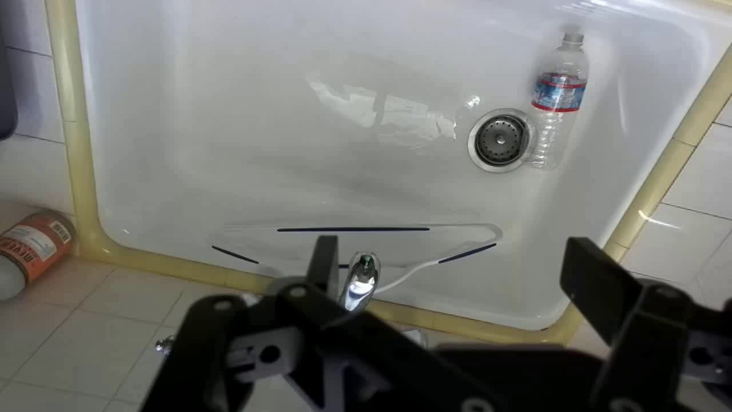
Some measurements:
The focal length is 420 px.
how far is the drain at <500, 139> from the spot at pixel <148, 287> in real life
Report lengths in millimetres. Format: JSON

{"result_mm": 590}

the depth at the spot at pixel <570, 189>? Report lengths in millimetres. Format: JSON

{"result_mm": 669}

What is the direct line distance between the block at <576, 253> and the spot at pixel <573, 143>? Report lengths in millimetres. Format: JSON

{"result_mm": null}

